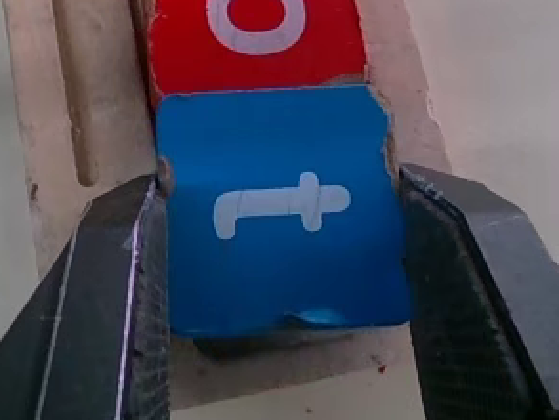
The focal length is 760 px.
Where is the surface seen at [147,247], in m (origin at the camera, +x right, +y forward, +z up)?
(-0.014, 0.080, -0.004)

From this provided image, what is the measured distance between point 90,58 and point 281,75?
2.8 centimetres

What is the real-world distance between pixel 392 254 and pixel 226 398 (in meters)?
0.029

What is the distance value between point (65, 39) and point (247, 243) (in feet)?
0.136

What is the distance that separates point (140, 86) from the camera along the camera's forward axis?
0.348 feet

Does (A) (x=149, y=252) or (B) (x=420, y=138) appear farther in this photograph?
(B) (x=420, y=138)

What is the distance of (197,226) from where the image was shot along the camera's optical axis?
93 millimetres

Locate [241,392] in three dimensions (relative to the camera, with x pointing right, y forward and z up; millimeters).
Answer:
(-5, 101, -24)

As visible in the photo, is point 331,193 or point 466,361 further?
point 331,193

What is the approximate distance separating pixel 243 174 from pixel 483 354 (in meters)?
0.038

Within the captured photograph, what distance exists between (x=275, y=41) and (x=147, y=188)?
0.098ft

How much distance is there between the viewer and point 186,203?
0.306 feet

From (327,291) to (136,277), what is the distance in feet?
0.092

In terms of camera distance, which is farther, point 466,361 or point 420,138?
point 420,138

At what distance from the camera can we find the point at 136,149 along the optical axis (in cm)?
10.4

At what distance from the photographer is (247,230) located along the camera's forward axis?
0.305ft

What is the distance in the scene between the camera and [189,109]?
0.102 m

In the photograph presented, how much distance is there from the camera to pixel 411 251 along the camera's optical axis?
0.092 m

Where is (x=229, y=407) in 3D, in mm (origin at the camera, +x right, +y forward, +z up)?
(-7, 100, -26)

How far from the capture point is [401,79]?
0.363ft

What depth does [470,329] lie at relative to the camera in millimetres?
73
